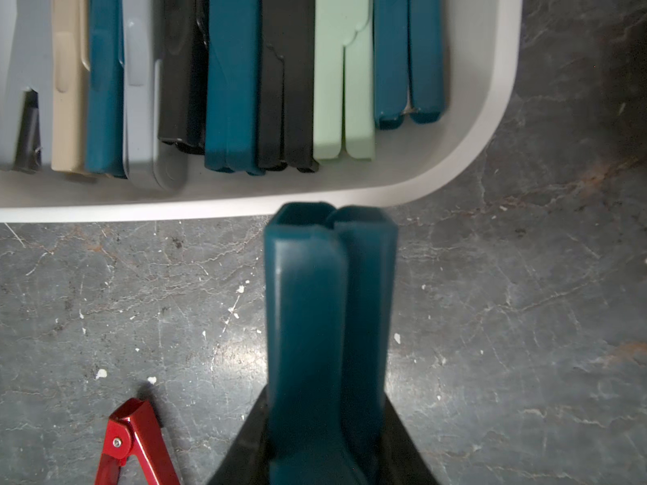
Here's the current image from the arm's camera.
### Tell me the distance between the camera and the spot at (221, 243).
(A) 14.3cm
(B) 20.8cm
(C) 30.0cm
B

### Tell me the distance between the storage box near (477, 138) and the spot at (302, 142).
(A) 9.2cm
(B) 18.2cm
A

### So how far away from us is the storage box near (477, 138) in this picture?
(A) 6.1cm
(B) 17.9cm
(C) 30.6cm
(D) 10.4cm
D

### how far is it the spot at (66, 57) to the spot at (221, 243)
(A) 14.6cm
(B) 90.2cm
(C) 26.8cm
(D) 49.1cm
A

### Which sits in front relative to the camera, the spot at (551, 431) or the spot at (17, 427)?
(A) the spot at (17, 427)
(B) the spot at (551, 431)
B

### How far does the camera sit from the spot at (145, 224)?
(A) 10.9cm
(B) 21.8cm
B

